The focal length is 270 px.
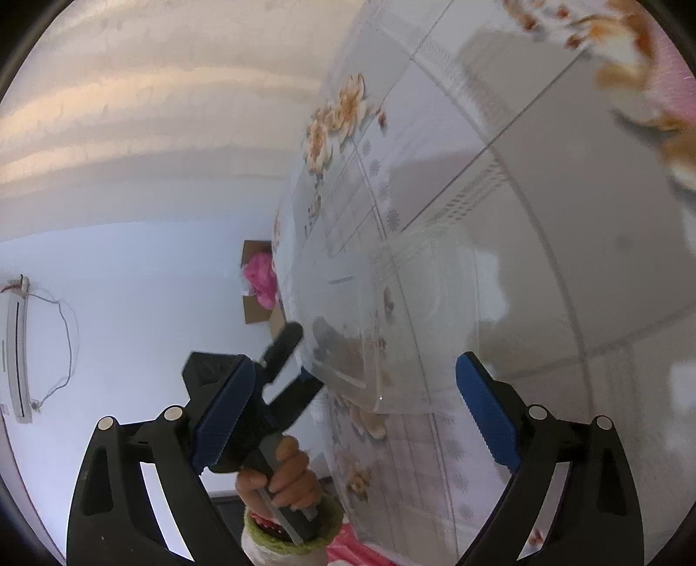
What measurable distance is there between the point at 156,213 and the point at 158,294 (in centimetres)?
43.2

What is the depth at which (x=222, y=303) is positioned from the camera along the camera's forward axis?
1.283m

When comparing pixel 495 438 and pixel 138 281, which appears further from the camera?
pixel 138 281

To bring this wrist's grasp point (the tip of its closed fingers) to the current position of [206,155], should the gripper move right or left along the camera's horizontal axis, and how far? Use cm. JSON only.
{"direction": "left", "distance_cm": 57.5}

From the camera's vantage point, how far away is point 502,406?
75mm

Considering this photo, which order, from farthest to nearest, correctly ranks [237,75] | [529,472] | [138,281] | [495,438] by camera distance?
[138,281]
[237,75]
[495,438]
[529,472]

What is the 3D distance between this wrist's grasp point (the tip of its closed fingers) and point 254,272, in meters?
1.128

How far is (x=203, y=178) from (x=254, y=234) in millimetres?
373

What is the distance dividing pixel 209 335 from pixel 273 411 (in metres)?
1.162

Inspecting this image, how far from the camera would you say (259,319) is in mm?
1361

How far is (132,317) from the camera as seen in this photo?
0.979 meters

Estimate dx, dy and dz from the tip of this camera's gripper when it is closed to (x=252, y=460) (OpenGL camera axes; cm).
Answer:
(-9.5, -12.1, -6.2)

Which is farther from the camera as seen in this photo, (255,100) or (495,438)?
(255,100)

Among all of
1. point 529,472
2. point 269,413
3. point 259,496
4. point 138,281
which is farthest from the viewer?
point 138,281

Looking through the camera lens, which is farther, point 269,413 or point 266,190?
point 266,190

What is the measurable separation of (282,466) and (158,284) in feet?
4.382

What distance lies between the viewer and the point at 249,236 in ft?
3.872

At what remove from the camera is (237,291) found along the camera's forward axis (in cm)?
135.1

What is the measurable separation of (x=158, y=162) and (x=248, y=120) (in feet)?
1.342

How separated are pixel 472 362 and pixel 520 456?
0.182 feet

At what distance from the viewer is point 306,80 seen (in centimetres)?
62.8

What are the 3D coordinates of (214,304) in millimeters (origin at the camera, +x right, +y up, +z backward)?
(-745, -91, -1258)

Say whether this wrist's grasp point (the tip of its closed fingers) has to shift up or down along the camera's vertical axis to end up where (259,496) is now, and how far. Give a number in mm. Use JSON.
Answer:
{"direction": "down", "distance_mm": 150}

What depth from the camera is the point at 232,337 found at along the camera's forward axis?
4.102ft

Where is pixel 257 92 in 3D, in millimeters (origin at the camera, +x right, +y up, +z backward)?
(-313, 611, -635)

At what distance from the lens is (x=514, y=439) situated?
60 mm

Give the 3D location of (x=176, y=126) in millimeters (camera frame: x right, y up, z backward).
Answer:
(-629, 561, -646)
